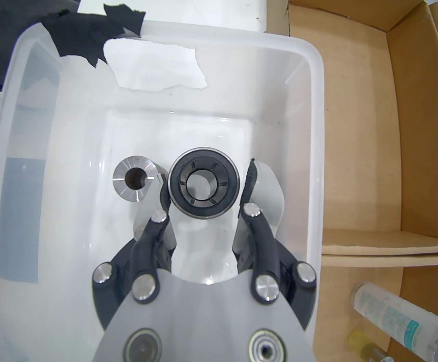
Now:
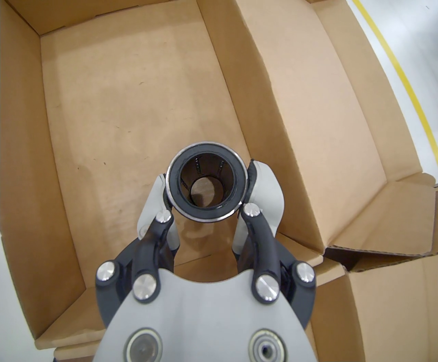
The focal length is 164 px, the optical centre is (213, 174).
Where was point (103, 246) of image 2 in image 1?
hidden
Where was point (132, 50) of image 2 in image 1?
[342, 49]
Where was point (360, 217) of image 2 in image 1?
out of view
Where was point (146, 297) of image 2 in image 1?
on the gripper
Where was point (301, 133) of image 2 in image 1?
out of view
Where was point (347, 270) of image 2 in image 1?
out of view
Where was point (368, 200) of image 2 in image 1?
out of view
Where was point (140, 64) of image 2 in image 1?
[345, 63]
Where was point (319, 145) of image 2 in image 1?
out of view
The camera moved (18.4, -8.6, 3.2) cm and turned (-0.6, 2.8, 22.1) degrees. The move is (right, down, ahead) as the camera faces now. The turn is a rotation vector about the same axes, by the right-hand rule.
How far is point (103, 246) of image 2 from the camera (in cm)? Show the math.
In image 1: hidden, so can't triangulate
Estimated depth ≈ 16.1 cm
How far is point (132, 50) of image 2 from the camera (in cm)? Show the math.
In image 1: (342, 49)
Lens distortion: too large to triangulate
Estimated depth ≈ 18.2 cm
